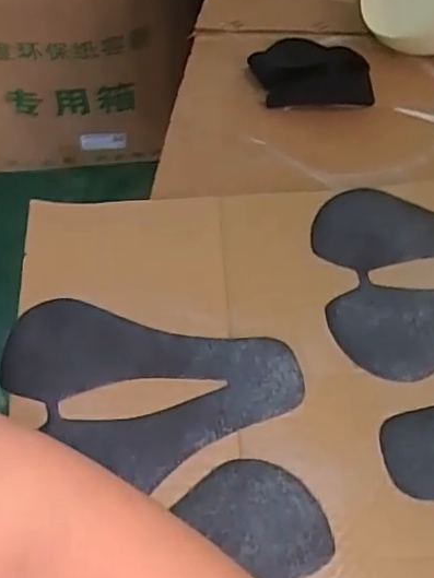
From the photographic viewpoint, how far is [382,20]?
0.75 metres

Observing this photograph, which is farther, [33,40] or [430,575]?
[33,40]

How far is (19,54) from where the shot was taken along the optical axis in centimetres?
120.6

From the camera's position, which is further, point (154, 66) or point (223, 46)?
point (154, 66)

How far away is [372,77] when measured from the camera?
75.6 centimetres

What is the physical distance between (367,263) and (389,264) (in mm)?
21

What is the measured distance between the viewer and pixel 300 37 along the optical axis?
0.81 metres

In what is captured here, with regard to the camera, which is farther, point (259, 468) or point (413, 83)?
point (413, 83)

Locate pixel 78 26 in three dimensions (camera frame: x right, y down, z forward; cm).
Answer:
(-26.3, -49.7, 115.9)

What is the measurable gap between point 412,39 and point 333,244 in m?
0.32

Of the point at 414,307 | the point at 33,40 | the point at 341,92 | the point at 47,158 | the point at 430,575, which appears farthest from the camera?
the point at 47,158

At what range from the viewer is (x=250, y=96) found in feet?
2.46

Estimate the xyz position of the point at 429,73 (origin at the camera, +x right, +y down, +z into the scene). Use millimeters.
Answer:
(245, -253, 766)

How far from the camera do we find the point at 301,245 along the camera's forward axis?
1.985 ft

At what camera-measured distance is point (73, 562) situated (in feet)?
0.88

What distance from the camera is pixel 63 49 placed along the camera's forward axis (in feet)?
3.92

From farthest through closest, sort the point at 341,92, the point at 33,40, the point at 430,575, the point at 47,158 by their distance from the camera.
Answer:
the point at 47,158 > the point at 33,40 > the point at 341,92 > the point at 430,575

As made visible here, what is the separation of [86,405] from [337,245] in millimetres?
273

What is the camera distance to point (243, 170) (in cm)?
67.8

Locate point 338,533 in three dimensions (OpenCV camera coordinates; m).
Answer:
(0.089, 0.184, 0.492)

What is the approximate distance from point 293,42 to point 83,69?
0.59m

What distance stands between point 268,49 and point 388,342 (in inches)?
16.63

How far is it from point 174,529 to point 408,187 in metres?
0.47
